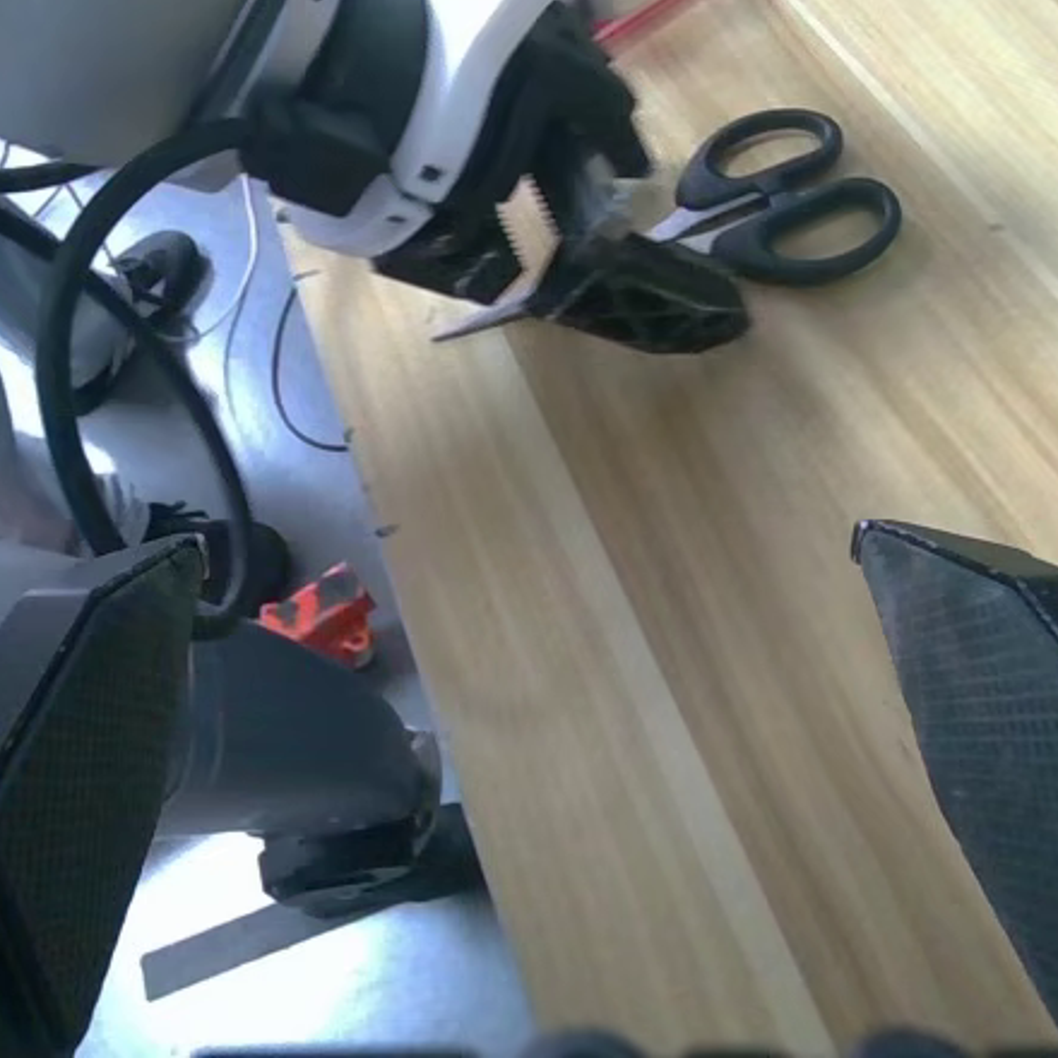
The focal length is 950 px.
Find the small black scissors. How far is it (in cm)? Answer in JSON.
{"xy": [729, 217], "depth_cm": 27.4}
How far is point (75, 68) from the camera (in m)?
0.158
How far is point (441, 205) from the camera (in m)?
0.198
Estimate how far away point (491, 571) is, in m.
0.243
